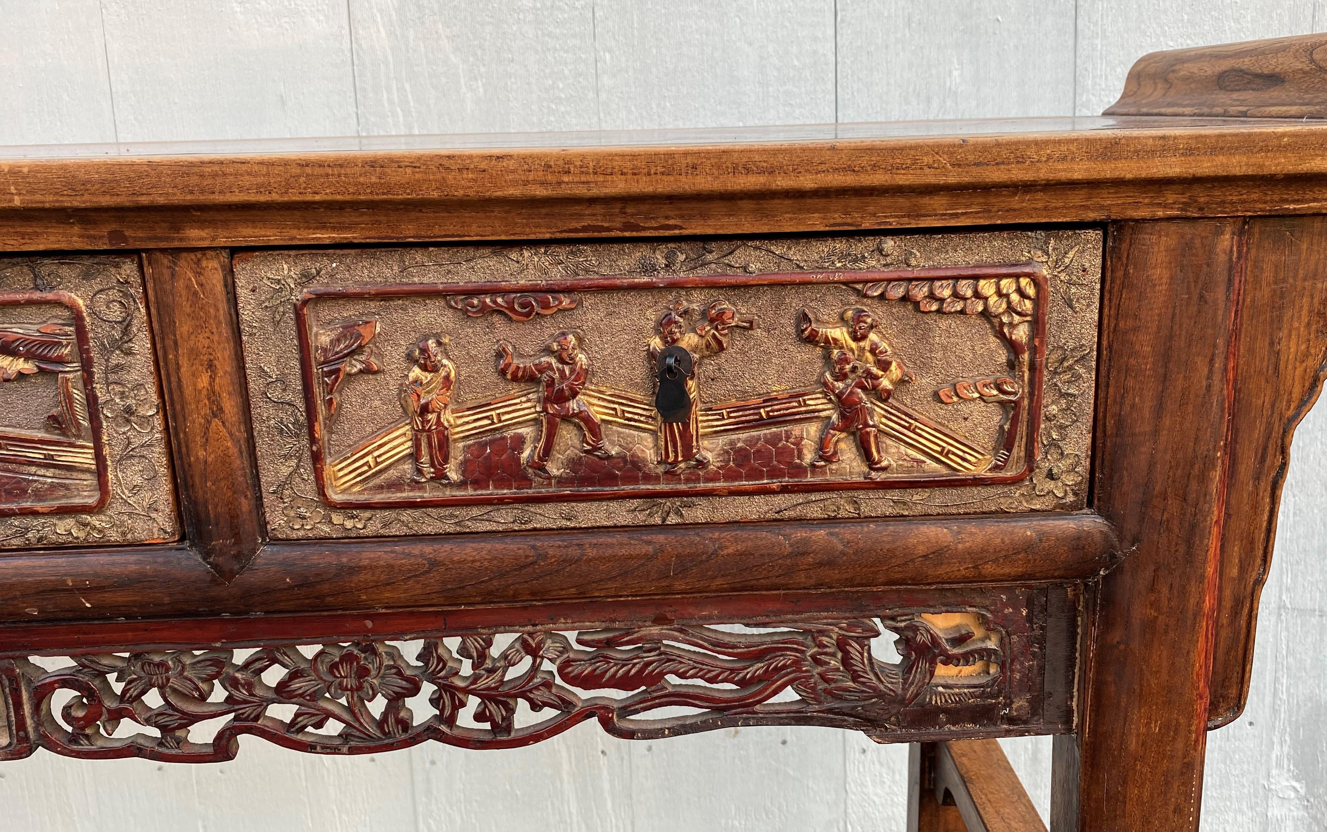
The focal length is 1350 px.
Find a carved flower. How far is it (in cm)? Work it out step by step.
Position in the image: (349, 676)
Edges: (276, 683), (418, 680)
Span in the image = sqrt((418 - 276)^2 + (683 - 680)^2) = 142 px
True span ≈ 6.7 cm
Depth = focal length * true span / span in the image = 1350 * 6.7 / 142 = 63.7 cm
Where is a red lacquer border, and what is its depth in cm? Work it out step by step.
Position in the image: (677, 283)
Edges: (305, 389), (1043, 362)
Span in the image = sqrt((1043 - 305)^2 + (389 - 362)^2) = 738 px
True span ≈ 32.2 cm
Depth = focal length * true span / span in the image = 1350 * 32.2 / 738 = 58.9 cm
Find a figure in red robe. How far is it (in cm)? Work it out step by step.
Position in the image: (556, 395)
Edges: (548, 343), (552, 475)
Span in the image = sqrt((552 - 548)^2 + (475 - 343)^2) = 132 px
True span ≈ 5.9 cm
Depth = focal length * true span / span in the image = 1350 * 5.9 / 132 = 60.3 cm
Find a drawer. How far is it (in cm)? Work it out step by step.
Position in the image: (672, 382)
Edges: (254, 395), (1090, 369)
Span in the image = sqrt((1090 - 254)^2 + (395 - 369)^2) = 836 px
True span ≈ 37.1 cm
Depth = focal length * true span / span in the image = 1350 * 37.1 / 836 = 59.9 cm
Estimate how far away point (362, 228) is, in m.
0.577
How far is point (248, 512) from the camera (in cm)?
60.7
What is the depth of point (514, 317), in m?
0.592
